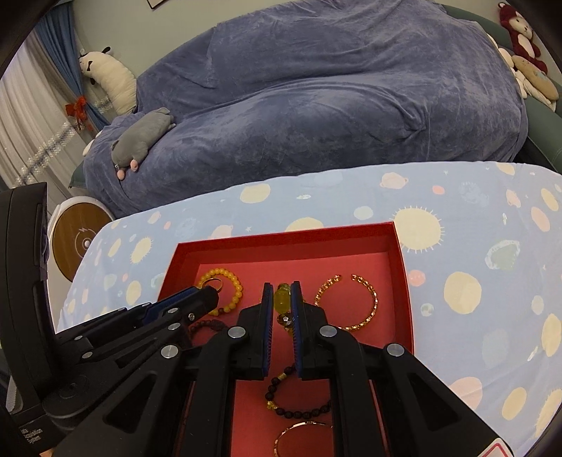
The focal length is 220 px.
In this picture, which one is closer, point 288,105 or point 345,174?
point 345,174

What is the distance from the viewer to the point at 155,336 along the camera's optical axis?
0.081m

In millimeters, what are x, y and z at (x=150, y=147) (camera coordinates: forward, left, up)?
(891, 670, 455)

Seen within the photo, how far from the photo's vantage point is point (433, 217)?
214 mm

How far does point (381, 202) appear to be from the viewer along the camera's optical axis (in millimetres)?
252

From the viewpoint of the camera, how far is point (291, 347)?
0.183m

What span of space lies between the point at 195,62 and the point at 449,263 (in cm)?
146.5

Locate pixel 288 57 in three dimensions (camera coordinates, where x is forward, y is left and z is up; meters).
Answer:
(0.764, -0.028, 0.837)

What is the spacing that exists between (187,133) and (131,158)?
31.9 centimetres

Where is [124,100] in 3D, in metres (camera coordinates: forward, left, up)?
(1.076, 1.201, 1.039)

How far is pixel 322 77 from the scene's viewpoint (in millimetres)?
766

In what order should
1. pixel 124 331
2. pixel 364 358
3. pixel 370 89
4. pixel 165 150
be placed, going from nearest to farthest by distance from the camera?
1. pixel 364 358
2. pixel 124 331
3. pixel 370 89
4. pixel 165 150

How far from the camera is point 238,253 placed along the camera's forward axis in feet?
0.797

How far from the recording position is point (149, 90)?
102.6cm

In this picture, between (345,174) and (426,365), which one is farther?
(345,174)

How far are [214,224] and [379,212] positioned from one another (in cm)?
23.7

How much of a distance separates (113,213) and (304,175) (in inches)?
47.68

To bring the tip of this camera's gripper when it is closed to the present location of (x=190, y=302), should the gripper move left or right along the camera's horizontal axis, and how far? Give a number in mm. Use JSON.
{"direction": "left", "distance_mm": 64}

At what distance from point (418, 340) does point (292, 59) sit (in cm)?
110.3

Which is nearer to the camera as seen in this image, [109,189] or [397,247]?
[397,247]

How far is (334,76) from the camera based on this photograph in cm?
74.6

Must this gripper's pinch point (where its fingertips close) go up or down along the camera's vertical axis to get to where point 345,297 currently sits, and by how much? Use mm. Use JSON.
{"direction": "down", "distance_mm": 21}

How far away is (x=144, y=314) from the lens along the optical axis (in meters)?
0.124

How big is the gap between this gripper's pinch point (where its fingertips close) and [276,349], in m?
0.089

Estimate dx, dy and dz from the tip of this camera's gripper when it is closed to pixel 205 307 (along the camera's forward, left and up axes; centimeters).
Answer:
(1.6, 5.6, -1.4)

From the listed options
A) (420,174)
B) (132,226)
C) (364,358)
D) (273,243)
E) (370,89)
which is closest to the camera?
(364,358)

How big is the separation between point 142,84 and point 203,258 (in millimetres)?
1597
